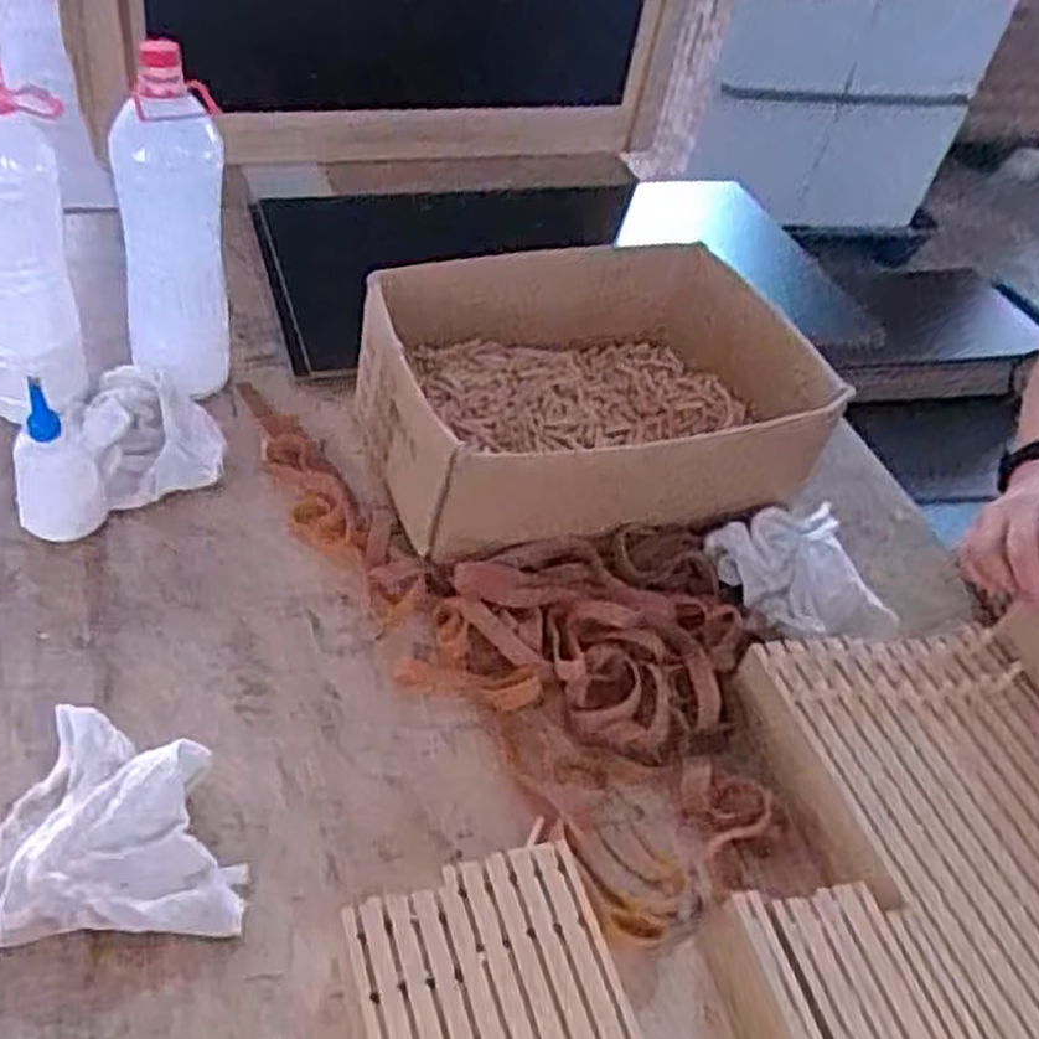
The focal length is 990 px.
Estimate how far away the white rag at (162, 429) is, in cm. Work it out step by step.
Endpoints: (127, 364), (175, 493)
Real size ≈ 12.2 cm
Size in pixels = √((175 − 127)² + (493 − 364)²) = 138 px
Distance = focal length × real size ÷ size in pixels = 990 × 12.2 ÷ 138 = 87.5 cm
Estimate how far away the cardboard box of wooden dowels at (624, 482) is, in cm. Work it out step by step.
Endpoints: (367, 460), (852, 389)
Real size ≈ 42.8 cm
Size in pixels = √((852 − 367)² + (460 − 389)²) = 490 px
Distance = focal length × real size ÷ size in pixels = 990 × 42.8 ÷ 490 = 86.5 cm
